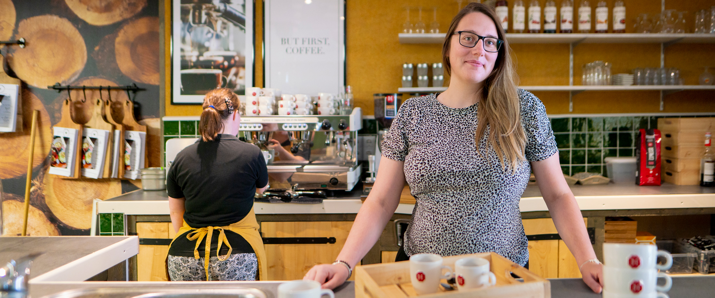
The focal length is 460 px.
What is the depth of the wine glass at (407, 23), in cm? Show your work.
Opposite edges: (409, 7), (407, 33)
Actual span ~ 18.1 cm
Apparent span = sqrt((409 - 407)**2 + (33 - 7)**2) = 26 px
Distance = focal length * actual span / apparent span = 460 * 18.1 / 26 = 320.2 cm
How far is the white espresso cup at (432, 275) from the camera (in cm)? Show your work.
Opposite edges: (410, 275), (453, 275)
Actual span ~ 8.1 cm
Apparent span = 453 - 410 = 43 px
Distance = focal length * actual span / apparent span = 460 * 8.1 / 43 = 86.7 cm
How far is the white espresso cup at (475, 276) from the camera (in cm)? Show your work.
Opposite edges: (454, 276), (495, 276)
Actual span ~ 7.0 cm
Apparent span = 495 - 454 = 41 px
Distance = focal length * actual span / apparent span = 460 * 7.0 / 41 = 78.5 cm
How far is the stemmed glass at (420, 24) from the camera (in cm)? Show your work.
Opposite edges: (421, 7), (417, 33)
Actual span ~ 17.9 cm
Apparent span = sqrt((421 - 417)**2 + (33 - 7)**2) = 26 px
Distance = focal length * actual span / apparent span = 460 * 17.9 / 26 = 316.7 cm
